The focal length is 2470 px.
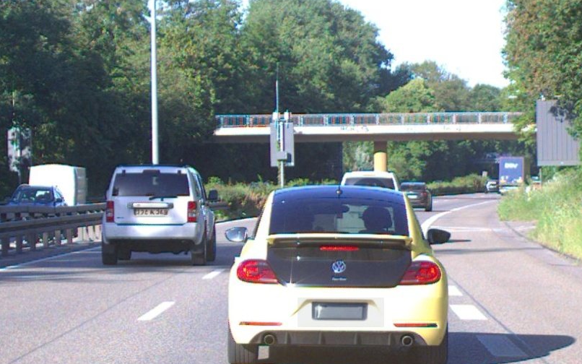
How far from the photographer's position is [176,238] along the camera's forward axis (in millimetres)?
43061

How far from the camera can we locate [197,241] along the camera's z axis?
43132 mm

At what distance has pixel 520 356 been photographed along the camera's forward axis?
2120 cm

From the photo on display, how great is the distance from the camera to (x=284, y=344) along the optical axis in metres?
19.0

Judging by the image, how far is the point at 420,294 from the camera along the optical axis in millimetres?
18442

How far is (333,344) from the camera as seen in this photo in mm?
18455
